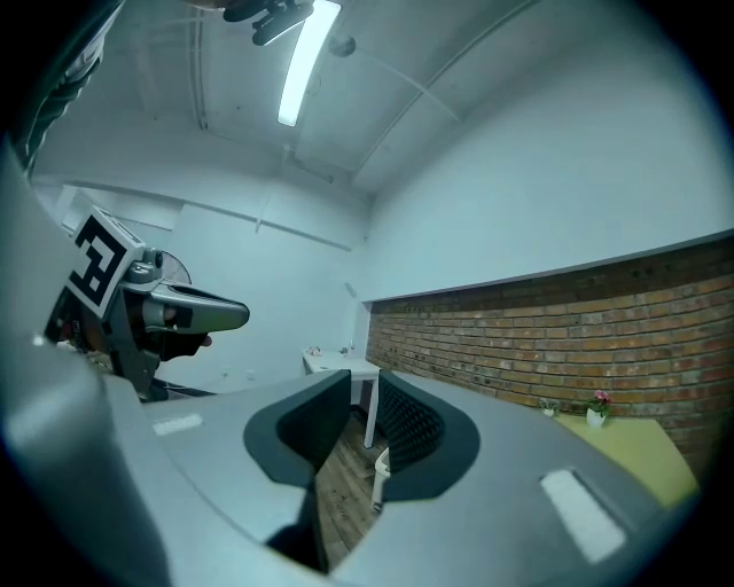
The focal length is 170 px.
[request] Tell me the distance from the camera to point column 454, row 292.
[reply] Along the camera's viewing axis, point column 454, row 292 is 1.20 m out.
[request] Find the depth of point column 357, row 266.
[reply] The picture puts point column 357, row 266 at a depth of 2.34 m.
[request] how far past point column 393, row 400 is point column 217, row 219, depth-wise
[reply] The additional distance from the camera to point column 217, row 219, beyond point column 393, row 400, is 1.49 m.
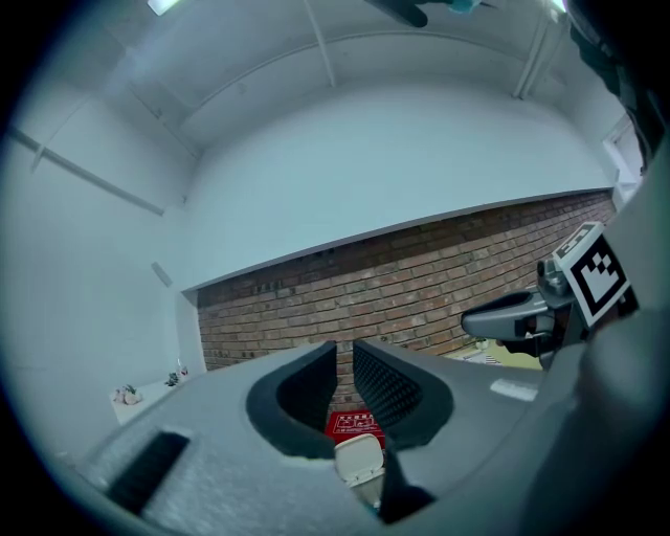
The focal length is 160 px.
[request] Tell me the distance from the camera to point column 257, row 158.
[reply] Along the camera's viewing axis, point column 257, row 158 is 0.99 m out.
[request] Find the depth of point column 340, row 300.
[reply] The picture puts point column 340, row 300 at a depth of 0.81 m.
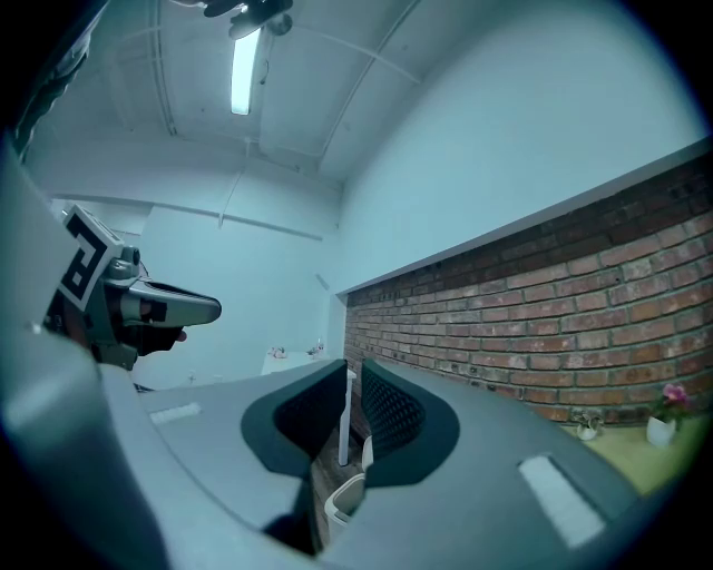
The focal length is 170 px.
[request] Tell me the distance from the camera to point column 432, row 202.
[reply] Along the camera's viewing axis, point column 432, row 202 is 0.76 m out.
[request] Find the depth of point column 212, row 282.
[reply] The picture puts point column 212, row 282 at a depth of 1.43 m.
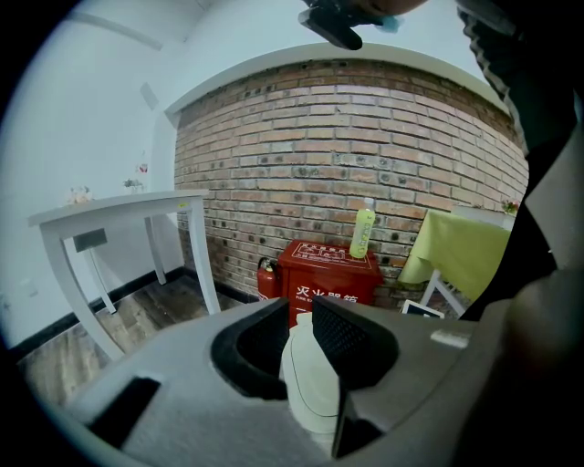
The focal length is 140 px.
[request] Tell me the distance from the camera to point column 294, row 241.
[reply] Along the camera's viewing axis, point column 294, row 241 is 0.61 m out.
[request] Find the depth of point column 300, row 303.
[reply] The picture puts point column 300, row 303 at a depth of 0.50 m.
